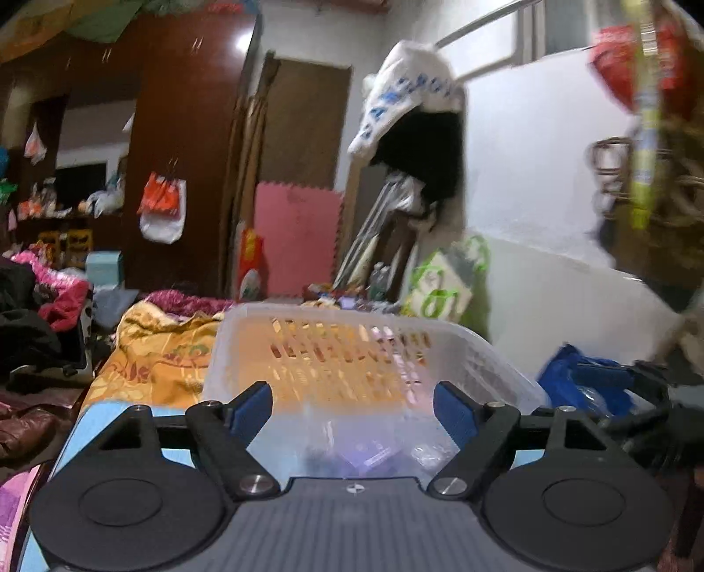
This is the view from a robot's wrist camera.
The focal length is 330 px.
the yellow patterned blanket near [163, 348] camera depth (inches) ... 35.1
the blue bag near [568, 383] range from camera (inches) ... 24.3
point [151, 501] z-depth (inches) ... 1.8
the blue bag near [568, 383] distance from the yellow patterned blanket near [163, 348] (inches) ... 43.7
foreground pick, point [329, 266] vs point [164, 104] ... point [164, 104]
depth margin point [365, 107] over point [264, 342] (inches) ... 30.2
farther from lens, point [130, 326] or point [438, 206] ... point [438, 206]
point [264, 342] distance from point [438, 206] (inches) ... 48.9
